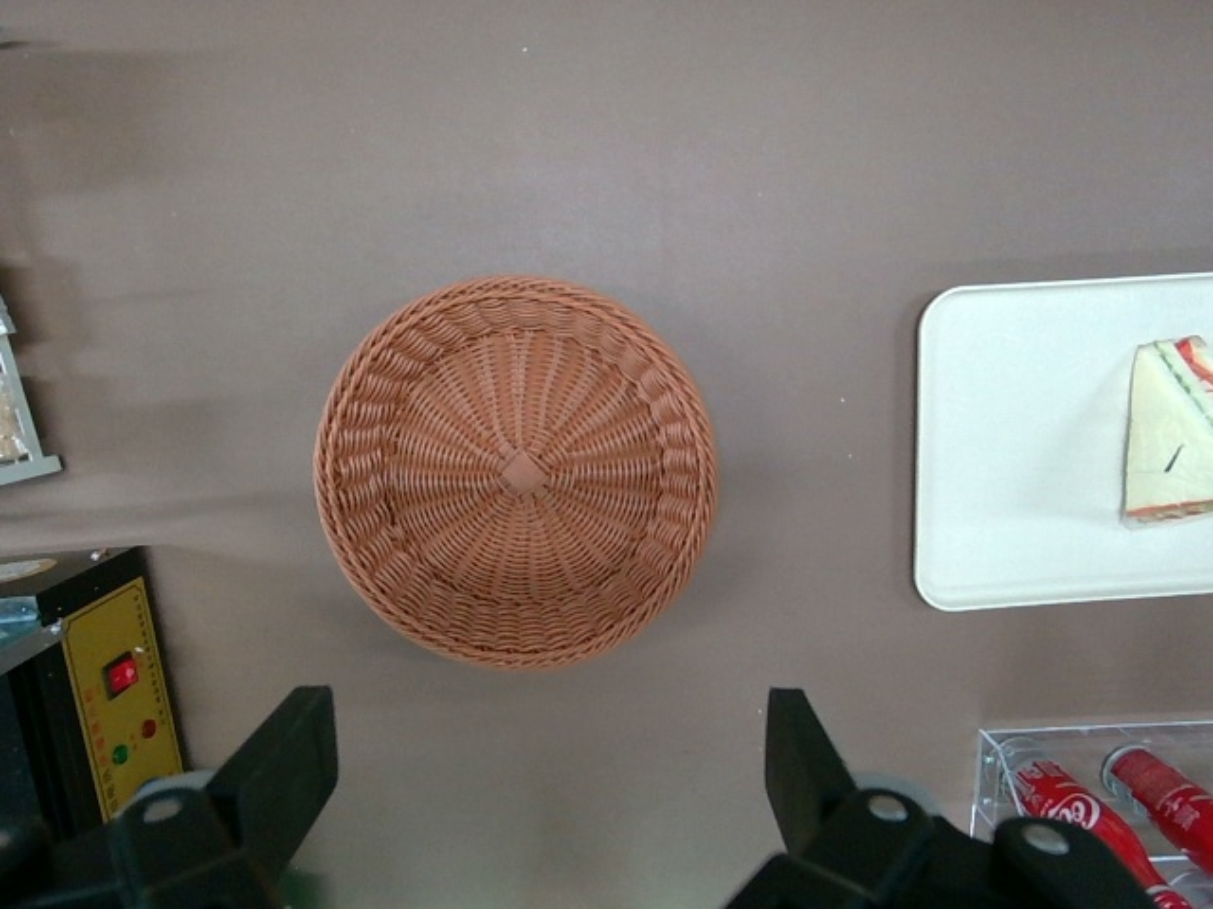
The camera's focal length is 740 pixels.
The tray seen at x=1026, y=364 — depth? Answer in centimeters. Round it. The depth is 59cm.
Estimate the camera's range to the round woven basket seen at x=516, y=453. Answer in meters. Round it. It's about 0.58m away.
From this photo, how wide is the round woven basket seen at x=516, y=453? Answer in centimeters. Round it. Something like 29cm.
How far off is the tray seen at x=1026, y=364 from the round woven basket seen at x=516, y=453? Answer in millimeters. The distance is about 413mm.
